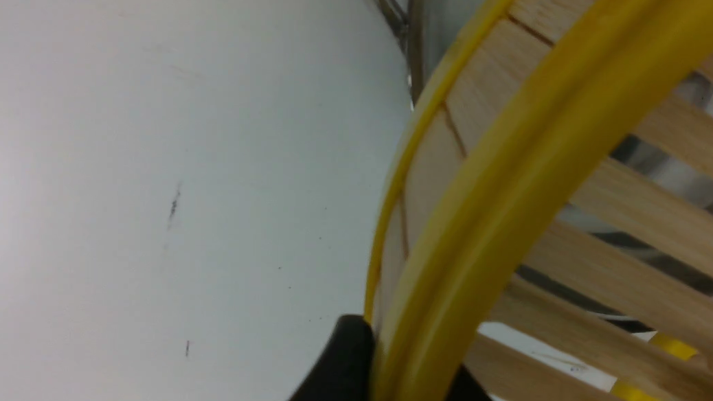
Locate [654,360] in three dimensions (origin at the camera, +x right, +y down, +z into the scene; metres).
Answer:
(0.072, 0.039, 0.148)

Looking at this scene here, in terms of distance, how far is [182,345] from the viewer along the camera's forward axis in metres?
0.285

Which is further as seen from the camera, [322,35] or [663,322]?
[322,35]

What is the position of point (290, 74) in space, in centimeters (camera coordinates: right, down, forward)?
(-2.9, -5.5, 27.3)

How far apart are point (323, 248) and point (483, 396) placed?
0.215m

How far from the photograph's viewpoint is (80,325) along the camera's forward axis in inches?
10.54

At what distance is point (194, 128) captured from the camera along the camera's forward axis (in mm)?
265

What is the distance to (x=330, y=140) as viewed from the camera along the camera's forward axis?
28.7 cm

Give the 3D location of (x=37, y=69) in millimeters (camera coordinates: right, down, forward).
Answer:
(-121, -50, 240)

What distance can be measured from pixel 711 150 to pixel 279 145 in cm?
18.6

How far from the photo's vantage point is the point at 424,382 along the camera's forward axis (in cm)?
7.8

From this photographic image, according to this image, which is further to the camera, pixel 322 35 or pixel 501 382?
pixel 322 35

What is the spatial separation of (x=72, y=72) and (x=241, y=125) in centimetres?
6.8

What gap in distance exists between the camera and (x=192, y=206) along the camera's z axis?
0.893 ft

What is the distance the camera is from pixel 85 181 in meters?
0.255

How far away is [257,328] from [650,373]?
190 mm

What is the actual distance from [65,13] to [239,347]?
0.527 feet

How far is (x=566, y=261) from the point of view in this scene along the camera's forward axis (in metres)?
0.142

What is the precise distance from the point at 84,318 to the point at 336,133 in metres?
0.135

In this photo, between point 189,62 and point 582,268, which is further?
point 189,62

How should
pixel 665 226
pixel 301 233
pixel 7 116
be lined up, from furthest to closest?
1. pixel 301 233
2. pixel 7 116
3. pixel 665 226

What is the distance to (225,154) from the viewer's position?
0.892ft

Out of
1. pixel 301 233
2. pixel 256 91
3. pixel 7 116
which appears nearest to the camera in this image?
pixel 7 116
